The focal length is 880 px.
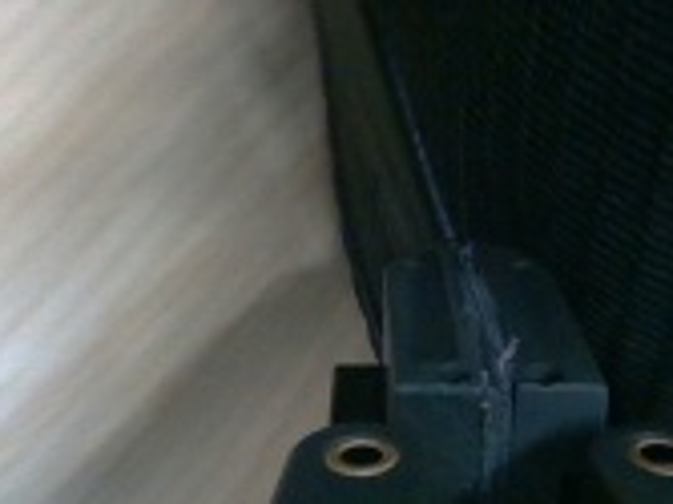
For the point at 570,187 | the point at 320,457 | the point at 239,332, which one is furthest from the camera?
the point at 239,332

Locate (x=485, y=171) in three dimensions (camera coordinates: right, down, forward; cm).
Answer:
(1.7, -0.9, 9.8)

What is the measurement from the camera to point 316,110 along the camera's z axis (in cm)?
15.4

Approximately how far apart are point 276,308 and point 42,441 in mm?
41

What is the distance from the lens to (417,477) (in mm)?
71

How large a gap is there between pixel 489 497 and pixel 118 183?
0.09m

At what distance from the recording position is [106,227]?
0.14 metres

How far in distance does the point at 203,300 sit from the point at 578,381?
76 millimetres

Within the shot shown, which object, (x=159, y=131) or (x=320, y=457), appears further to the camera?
(x=159, y=131)

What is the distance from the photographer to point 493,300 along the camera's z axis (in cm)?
9.2

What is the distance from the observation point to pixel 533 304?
91mm

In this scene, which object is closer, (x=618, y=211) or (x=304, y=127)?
(x=618, y=211)

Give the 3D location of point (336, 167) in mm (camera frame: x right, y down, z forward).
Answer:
(0, -14, 147)

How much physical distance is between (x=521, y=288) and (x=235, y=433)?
0.06 meters

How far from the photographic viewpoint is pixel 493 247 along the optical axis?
0.10 metres

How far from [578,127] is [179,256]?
0.07 m

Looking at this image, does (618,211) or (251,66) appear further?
(251,66)

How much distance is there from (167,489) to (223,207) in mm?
46

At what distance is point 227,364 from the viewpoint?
139mm

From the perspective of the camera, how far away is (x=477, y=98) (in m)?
0.10

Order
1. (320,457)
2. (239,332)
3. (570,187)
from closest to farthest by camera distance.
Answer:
1. (320,457)
2. (570,187)
3. (239,332)

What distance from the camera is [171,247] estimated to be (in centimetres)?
14.3

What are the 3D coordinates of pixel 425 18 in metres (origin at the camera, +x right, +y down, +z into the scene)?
(0.010, -0.026, 0.099)
